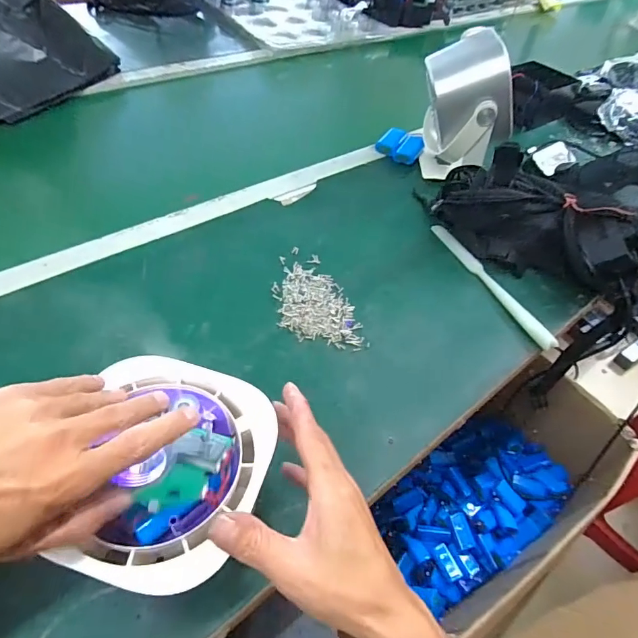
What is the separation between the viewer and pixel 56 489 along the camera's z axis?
204 mm

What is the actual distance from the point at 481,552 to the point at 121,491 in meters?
0.838

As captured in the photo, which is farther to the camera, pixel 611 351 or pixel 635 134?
pixel 611 351

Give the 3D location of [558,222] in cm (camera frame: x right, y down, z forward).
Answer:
(29.9, -12.1, 54.9)

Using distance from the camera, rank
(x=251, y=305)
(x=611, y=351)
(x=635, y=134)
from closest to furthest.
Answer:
(x=251, y=305)
(x=635, y=134)
(x=611, y=351)

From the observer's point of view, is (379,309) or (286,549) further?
(379,309)

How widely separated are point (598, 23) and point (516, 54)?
29.95 inches

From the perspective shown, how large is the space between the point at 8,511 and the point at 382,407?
0.307 m

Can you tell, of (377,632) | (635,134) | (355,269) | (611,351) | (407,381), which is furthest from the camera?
(611,351)

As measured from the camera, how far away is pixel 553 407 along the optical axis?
0.959 meters

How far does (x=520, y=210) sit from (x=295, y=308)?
0.316m

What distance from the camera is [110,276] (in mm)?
501

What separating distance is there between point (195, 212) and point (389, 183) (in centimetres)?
30.1

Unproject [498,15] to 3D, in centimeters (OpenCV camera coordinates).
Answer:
(57.4, -96.9, 140.6)

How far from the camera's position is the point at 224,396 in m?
0.324

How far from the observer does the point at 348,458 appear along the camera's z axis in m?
0.388

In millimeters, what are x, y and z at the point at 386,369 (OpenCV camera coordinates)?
(71, 53, 465)

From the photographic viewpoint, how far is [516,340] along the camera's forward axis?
1.641 ft

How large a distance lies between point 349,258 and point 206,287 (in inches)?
7.27

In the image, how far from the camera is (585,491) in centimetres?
89.4

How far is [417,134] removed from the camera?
2.461 feet

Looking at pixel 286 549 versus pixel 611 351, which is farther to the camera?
pixel 611 351

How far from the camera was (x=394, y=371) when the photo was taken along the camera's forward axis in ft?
1.521
